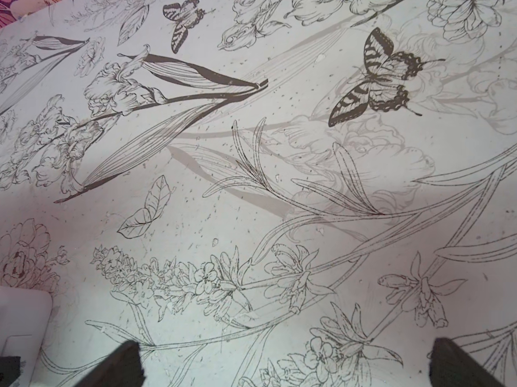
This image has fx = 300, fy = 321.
For alignment with the alarm located at column 2, row 342, the direction of travel is left.
The alarm located at column 2, row 342 lies at roughly 0.243 m from the camera.
